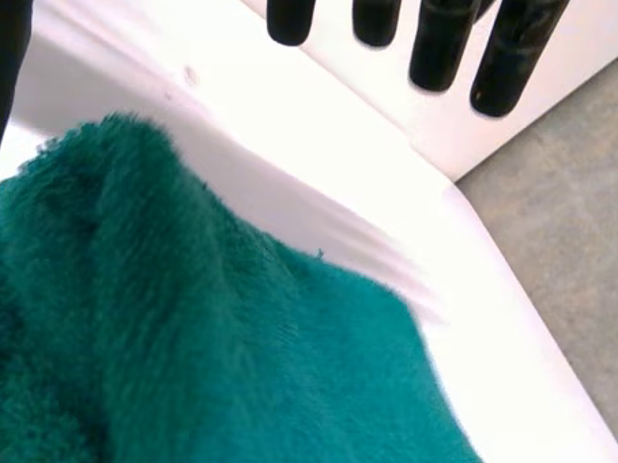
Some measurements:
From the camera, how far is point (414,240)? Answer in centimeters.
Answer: 50.8
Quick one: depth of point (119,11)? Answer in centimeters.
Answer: 34.7
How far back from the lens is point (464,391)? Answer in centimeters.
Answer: 37.5
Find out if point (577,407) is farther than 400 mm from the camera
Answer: yes
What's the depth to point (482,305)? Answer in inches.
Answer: 21.5
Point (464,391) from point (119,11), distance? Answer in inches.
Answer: 13.7
